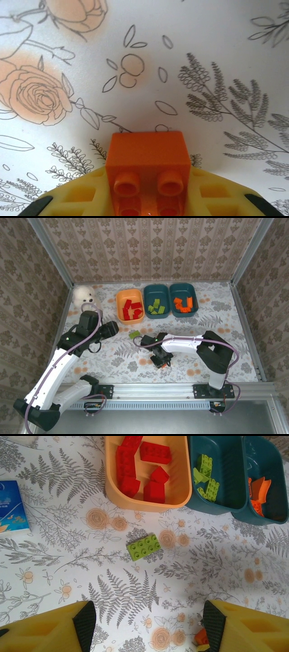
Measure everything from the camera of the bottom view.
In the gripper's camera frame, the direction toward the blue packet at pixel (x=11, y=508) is up.
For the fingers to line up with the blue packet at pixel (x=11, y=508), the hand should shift 0.19 m to the left.
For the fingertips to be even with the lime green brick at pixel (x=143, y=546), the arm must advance 0.23 m.
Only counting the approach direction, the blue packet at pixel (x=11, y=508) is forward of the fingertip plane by 0.17 m.
